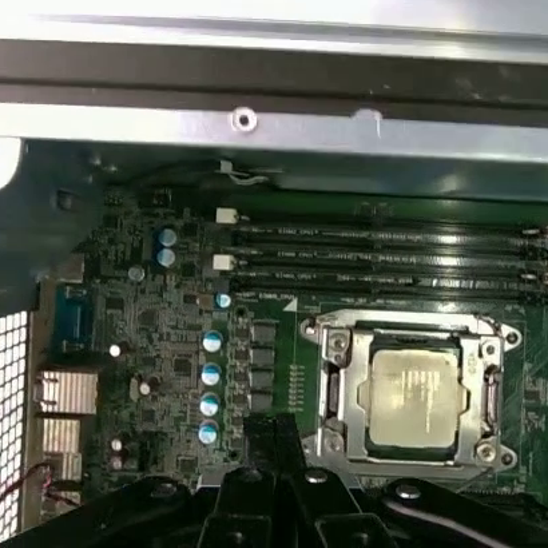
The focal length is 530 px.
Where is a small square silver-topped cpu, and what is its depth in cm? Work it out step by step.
Position in the image: (416, 390)
Opposite edges: (414, 446), (419, 349)
Apparent span = √((419 − 414)² + (446 − 349)²) = 97 px
Real span ≈ 4.4 cm
Depth = focal length × real span / apparent span = 530 × 4.4 / 97 = 24.0 cm
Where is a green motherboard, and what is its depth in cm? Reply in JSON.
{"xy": [205, 284], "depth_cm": 24.6}
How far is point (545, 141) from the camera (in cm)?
9.8
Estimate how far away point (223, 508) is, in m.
0.10
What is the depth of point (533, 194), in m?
0.23
